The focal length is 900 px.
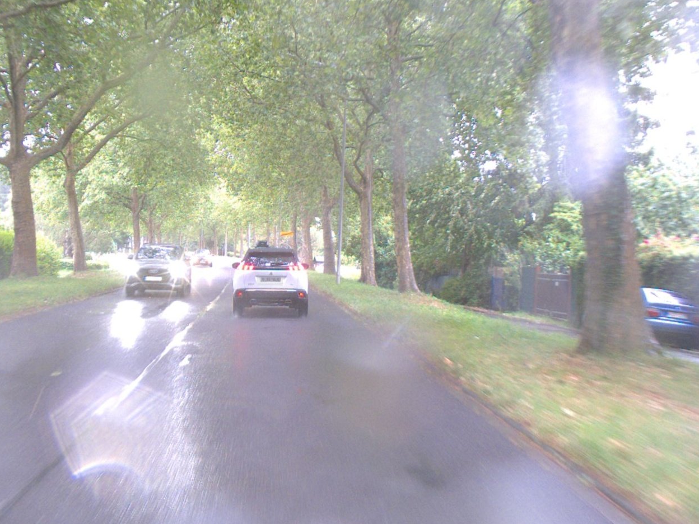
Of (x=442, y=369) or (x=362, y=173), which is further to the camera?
(x=362, y=173)

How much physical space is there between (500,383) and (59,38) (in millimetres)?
17387

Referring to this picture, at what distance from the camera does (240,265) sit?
20518 mm

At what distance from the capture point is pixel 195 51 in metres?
40.1

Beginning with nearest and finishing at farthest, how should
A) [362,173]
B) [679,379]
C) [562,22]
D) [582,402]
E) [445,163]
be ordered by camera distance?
[582,402] → [679,379] → [562,22] → [445,163] → [362,173]

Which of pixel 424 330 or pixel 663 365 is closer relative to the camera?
pixel 663 365

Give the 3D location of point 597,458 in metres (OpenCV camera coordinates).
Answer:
(1.76, 1.33, 6.51)

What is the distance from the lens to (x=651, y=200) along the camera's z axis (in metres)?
33.8

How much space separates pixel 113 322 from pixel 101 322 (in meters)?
0.30

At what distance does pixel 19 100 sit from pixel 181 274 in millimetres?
9468

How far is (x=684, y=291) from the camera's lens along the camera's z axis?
2396 centimetres

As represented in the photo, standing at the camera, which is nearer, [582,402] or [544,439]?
[544,439]

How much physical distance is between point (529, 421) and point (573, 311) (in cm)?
2633

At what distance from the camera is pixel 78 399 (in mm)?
8839

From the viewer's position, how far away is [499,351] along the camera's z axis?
12505mm

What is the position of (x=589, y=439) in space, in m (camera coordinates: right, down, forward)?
(1.81, 1.27, 6.92)

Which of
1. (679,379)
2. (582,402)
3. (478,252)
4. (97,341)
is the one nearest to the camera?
(582,402)

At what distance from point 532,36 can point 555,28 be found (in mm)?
6729

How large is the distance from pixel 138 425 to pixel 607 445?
150 inches

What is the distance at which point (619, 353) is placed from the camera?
12.1 meters

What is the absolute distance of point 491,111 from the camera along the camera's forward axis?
25718 mm

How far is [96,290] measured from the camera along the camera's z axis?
2807cm

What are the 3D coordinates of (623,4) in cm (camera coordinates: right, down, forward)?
(242, -218, 810)
